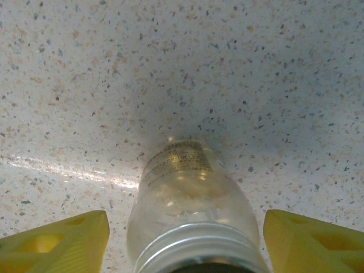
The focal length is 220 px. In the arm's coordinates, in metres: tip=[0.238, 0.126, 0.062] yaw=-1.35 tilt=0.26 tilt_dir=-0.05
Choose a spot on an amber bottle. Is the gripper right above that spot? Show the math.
Amber bottle: at (185, 187)
Going straight down, the gripper lands at: (179, 176)
Gap right in the image ≈ -0.001 m
Gap up in the image ≈ 0.016 m, ignoring height (the point only appears below the landing spot because of the viewpoint)
Image right, in the arm's axes = (cos(yaw), sin(yaw)) = (cos(-1.35), sin(-1.35)) = (0.219, -0.976)
Image up, in the arm's axes = (-sin(yaw), cos(yaw)) = (0.976, 0.219)
Move = gap right × image right + gap up × image up = -0.001 × (0.219, -0.976) + 0.016 × (0.976, 0.219) = (0.015, 0.004) m
Target = tip + move = (0.238, 0.126) + (0.015, 0.004) = (0.253, 0.130) m
Distance to move = √(0.015² + 0.004²) = 0.016 m
Lined up (within 0.02 m)? 0.016 < 0.02, so yes
